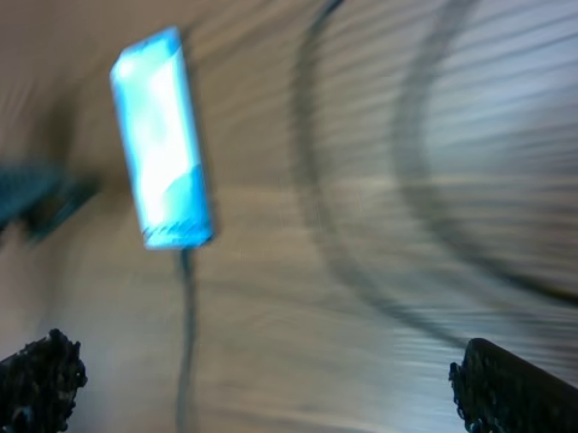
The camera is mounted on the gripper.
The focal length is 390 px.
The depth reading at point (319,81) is 23 centimeters.
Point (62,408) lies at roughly 9 centimeters from the camera.
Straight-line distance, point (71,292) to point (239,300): 25 centimeters.
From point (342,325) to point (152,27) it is 26 centimeters.
